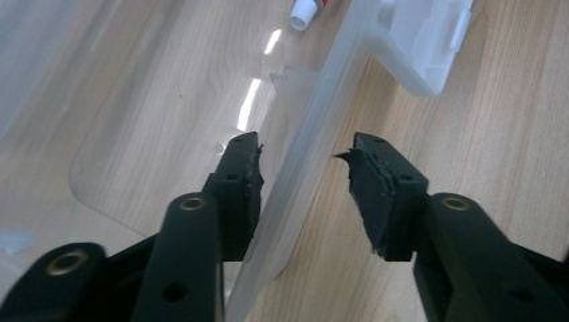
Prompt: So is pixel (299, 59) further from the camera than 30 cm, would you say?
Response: No

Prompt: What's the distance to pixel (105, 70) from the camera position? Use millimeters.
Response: 229 mm

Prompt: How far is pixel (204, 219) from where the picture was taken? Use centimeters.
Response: 6.9 cm

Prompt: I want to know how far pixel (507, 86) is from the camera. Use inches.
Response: 6.8 in

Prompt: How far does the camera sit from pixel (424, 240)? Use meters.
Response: 0.075 m

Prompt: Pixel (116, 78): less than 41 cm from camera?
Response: Yes

